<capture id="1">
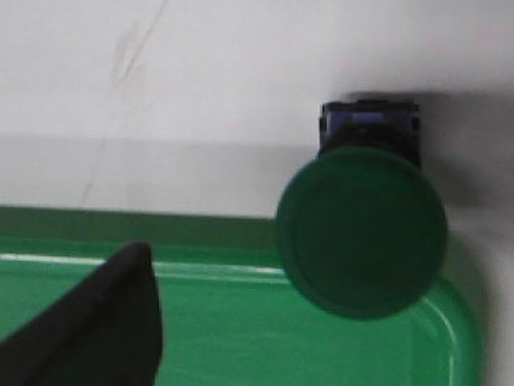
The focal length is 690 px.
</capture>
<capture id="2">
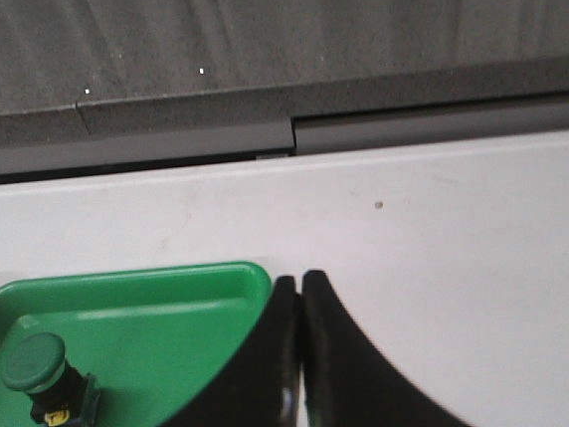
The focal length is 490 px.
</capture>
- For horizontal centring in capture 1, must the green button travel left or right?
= left
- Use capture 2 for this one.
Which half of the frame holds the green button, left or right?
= left
